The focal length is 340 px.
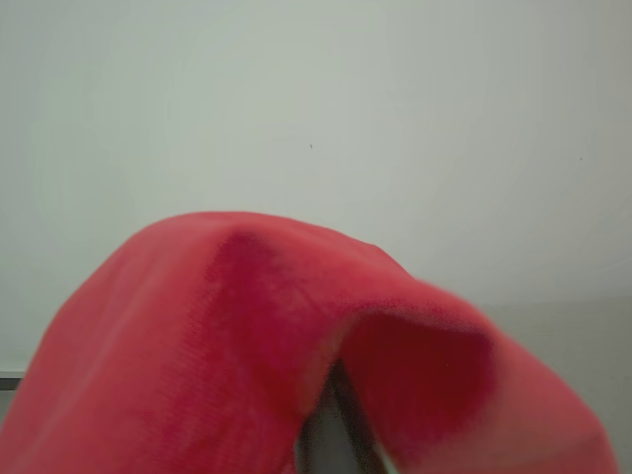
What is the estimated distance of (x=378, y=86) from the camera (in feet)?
2.156

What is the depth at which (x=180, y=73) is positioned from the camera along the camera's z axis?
2.089 feet

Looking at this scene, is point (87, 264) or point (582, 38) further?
point (87, 264)

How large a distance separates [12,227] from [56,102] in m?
0.309

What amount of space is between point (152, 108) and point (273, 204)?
0.298 meters

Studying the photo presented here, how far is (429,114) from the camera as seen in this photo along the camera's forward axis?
67.3cm

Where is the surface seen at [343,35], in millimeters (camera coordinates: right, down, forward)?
(46, -357, 631)

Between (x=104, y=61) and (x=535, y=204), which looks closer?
(x=104, y=61)

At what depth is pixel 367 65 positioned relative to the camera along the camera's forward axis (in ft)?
2.121

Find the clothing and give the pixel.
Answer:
[235, 348]

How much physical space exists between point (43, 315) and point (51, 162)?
0.387 meters

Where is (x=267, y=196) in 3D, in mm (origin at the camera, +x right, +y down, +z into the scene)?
(-103, -85, 707)

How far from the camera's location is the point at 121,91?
2.101 ft

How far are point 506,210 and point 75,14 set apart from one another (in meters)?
0.910

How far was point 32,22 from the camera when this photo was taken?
0.596 meters

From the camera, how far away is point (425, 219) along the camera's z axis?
28.83 inches

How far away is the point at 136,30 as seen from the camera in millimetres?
613
